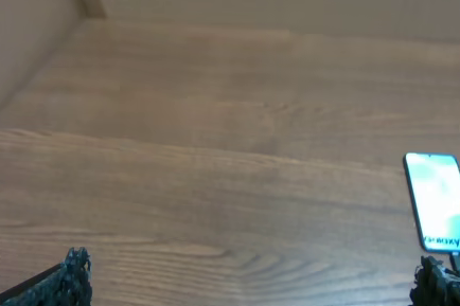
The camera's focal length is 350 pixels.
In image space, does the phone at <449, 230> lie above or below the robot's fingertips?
Above.
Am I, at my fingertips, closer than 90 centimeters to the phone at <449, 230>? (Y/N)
Y.
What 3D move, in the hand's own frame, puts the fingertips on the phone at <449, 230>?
24.8 centimeters to the right, 20.5 centimeters down, 28.2 centimeters forward.
